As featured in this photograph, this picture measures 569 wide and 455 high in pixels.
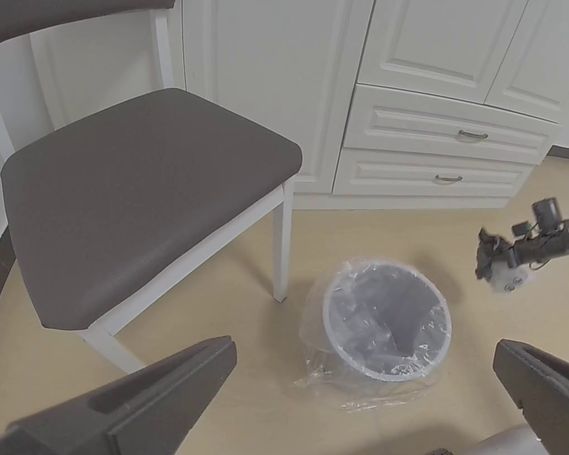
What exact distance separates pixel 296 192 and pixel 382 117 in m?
0.348

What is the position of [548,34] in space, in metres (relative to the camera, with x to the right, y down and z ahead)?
(0.689, -0.534, 0.466)

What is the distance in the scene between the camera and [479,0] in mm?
446

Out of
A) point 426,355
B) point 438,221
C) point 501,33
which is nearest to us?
point 426,355

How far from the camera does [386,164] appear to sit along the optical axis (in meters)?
0.821

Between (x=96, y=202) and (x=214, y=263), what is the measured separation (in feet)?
1.646

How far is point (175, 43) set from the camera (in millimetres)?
557

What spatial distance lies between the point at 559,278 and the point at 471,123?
0.707m

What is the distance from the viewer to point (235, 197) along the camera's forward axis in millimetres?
355

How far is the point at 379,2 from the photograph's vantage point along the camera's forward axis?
485mm

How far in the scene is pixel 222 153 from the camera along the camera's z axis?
409 millimetres

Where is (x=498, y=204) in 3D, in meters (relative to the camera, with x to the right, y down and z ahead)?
(0.881, -0.084, 0.986)

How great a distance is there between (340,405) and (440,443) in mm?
240

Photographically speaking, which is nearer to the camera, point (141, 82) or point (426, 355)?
point (426, 355)

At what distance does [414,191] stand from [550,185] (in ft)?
3.568

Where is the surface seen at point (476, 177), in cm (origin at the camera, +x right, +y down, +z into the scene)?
(67.4, -17.2, 86.5)

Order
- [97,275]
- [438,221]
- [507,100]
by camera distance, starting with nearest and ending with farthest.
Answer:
[97,275] < [507,100] < [438,221]

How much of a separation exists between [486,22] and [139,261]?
0.839 meters

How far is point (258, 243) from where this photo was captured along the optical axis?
34.21 inches

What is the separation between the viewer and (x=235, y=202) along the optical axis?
0.354m

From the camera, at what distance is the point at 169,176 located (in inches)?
14.52

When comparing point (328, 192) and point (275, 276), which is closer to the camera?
point (275, 276)

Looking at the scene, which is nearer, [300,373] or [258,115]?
[300,373]
